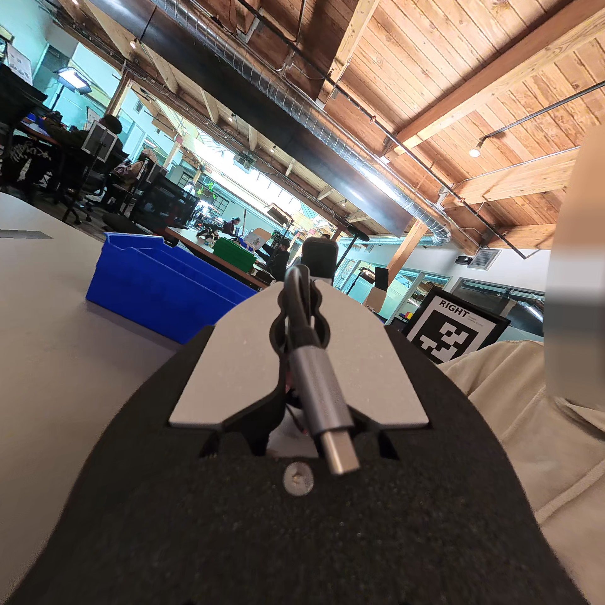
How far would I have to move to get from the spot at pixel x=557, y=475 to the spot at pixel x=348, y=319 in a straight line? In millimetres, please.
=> About 429 millimetres apart.
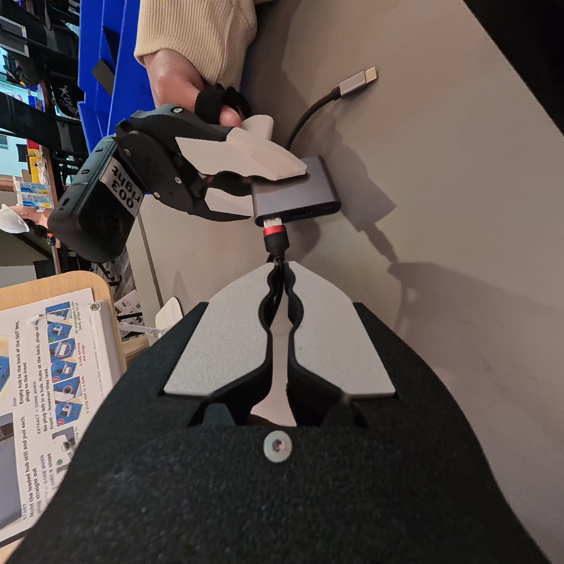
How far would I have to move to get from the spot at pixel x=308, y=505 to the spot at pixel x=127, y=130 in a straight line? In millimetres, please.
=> About 237 millimetres apart.
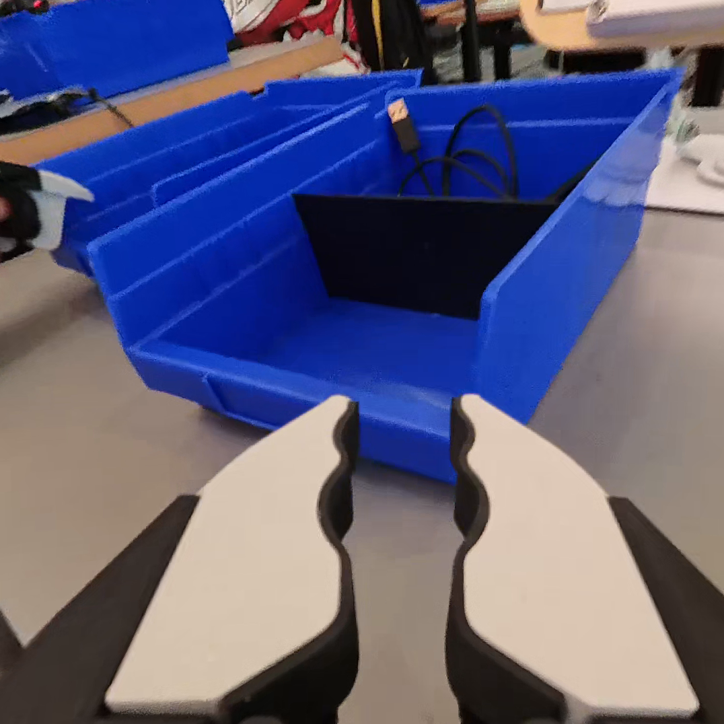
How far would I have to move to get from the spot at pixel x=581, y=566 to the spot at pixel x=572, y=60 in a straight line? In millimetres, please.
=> About 2988 millimetres apart.
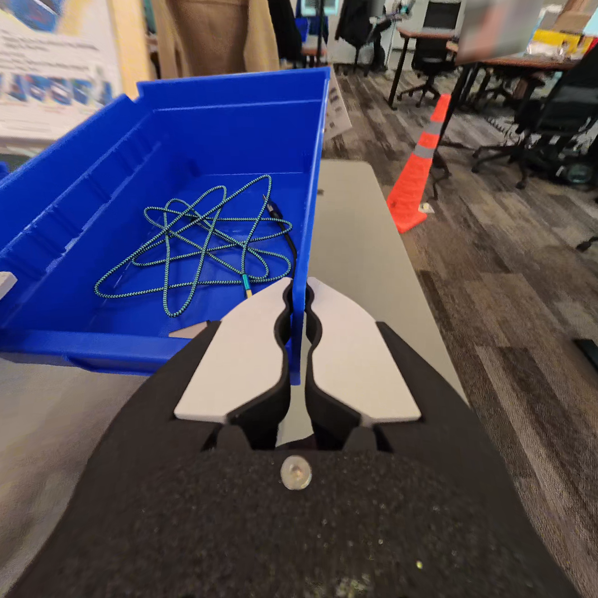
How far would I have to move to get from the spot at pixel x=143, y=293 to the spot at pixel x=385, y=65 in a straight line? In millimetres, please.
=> About 6807 millimetres apart.
